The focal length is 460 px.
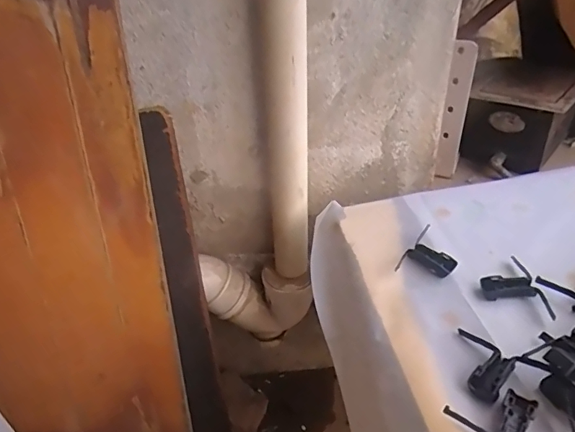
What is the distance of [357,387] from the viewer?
0.42 meters

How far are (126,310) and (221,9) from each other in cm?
38.7

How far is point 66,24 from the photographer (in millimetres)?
456

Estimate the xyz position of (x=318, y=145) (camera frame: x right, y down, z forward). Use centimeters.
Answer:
(4.1, -9.5, 61.9)

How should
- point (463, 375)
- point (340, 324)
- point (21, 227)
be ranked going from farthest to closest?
point (21, 227) > point (340, 324) > point (463, 375)

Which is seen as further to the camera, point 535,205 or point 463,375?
point 535,205

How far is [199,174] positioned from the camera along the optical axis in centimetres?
63.6

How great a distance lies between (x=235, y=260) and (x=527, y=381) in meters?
0.46

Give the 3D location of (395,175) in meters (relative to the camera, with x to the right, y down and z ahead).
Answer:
(0.152, -0.058, 0.662)

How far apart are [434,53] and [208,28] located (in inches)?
10.56

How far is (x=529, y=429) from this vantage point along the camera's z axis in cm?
33.6

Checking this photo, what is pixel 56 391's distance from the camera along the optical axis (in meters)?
0.63

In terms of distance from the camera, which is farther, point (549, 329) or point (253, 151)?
point (253, 151)

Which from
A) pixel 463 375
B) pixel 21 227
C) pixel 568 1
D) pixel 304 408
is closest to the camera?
pixel 463 375

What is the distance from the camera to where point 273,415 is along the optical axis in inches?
33.96

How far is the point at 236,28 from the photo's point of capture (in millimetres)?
513

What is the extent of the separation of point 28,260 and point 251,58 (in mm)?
376

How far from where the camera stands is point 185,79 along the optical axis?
552 millimetres

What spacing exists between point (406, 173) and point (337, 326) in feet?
0.92

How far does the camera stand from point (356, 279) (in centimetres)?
48.4

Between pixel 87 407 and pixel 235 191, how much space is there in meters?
0.38

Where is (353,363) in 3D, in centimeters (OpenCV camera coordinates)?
(6.2, 14.0, 44.1)

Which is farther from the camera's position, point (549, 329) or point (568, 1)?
point (568, 1)
